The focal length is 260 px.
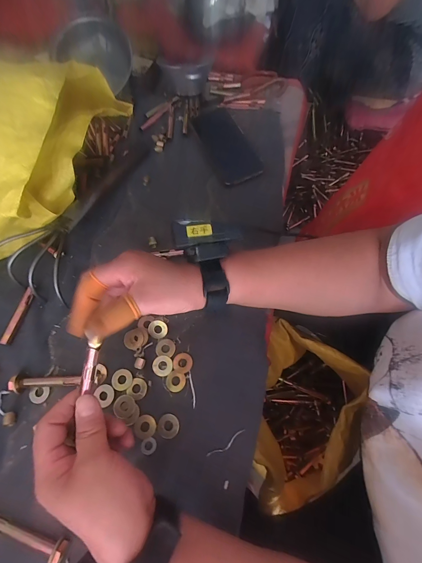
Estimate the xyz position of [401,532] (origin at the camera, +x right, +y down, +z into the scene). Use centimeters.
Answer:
(16.1, 21.2, 21.9)

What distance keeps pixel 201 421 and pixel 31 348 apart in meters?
0.236

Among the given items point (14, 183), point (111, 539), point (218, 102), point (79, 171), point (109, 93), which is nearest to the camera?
point (111, 539)

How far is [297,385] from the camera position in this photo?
1.697 feet

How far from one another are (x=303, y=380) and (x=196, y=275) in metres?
0.406

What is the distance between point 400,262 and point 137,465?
340 millimetres

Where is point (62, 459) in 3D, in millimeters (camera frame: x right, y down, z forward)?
(-117, 140, 205)

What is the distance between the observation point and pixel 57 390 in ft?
1.034

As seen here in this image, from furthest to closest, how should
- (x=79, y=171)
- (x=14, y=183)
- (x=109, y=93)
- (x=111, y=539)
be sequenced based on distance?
(x=79, y=171)
(x=109, y=93)
(x=14, y=183)
(x=111, y=539)

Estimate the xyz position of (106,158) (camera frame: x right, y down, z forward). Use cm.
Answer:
(-17.6, -20.8, 43.8)

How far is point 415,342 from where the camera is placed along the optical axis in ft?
0.871

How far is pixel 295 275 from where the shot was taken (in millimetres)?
266

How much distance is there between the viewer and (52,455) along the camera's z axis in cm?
20.4

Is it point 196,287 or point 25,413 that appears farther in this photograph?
point 25,413

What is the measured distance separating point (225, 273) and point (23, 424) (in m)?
0.294

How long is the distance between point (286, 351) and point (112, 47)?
0.659 metres

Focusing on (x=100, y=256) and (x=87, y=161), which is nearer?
(x=100, y=256)

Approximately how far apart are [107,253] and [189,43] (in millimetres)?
558

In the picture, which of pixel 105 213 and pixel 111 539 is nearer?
pixel 111 539

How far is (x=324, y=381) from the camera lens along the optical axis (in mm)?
538

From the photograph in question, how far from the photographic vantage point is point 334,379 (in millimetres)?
542

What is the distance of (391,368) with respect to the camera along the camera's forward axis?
0.261m

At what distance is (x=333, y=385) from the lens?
0.542 meters
